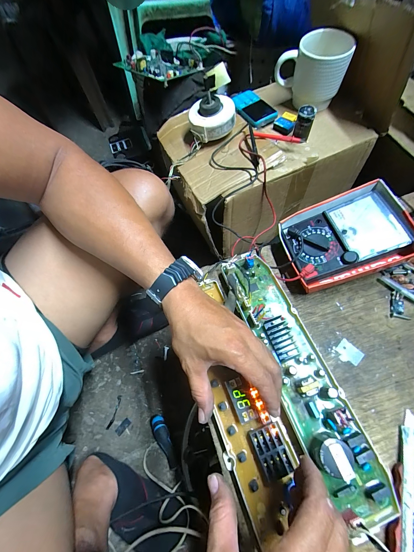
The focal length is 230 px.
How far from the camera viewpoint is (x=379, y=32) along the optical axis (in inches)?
14.44

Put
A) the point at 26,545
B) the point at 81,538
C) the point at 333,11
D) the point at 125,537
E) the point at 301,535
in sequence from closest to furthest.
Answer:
1. the point at 301,535
2. the point at 26,545
3. the point at 81,538
4. the point at 333,11
5. the point at 125,537

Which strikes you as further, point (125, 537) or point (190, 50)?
point (190, 50)

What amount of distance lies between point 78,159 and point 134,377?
543 millimetres

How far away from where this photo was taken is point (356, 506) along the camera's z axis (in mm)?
242

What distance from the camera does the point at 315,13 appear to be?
424 mm

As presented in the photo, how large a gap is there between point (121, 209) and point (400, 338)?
419 millimetres

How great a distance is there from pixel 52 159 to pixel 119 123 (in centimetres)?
98.8

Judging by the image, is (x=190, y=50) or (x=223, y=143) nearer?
(x=223, y=143)

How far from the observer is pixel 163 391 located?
610 millimetres

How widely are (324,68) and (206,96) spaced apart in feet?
0.683

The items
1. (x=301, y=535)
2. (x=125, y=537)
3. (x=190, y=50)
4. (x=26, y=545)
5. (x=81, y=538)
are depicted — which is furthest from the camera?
(x=190, y=50)

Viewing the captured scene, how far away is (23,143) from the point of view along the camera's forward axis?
0.239 metres

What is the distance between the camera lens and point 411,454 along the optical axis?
26.7 cm

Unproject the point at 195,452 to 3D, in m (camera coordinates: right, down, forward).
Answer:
(-0.023, 0.350, 0.462)

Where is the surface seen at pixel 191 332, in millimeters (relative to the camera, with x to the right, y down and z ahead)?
(-16, 59, 246)

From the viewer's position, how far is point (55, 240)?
35.0 centimetres

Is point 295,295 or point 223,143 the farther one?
point 223,143

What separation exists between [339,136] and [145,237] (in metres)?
0.429

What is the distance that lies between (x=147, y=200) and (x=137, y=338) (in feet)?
1.464

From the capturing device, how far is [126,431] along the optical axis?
57.3cm

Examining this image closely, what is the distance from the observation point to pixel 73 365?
0.419 metres

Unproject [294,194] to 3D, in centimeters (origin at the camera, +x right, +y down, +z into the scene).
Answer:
(18.1, -16.8, 48.0)
